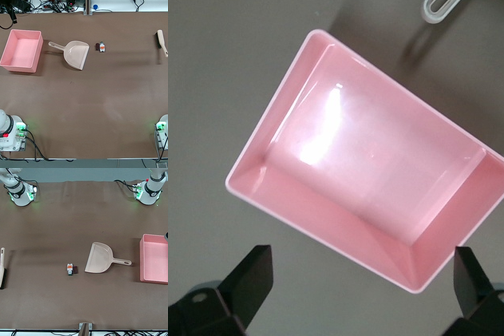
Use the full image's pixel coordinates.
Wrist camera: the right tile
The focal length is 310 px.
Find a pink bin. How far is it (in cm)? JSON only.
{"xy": [364, 153], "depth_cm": 49.8}
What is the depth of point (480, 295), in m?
0.114
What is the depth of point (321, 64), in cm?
45.7
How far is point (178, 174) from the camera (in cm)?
50.9
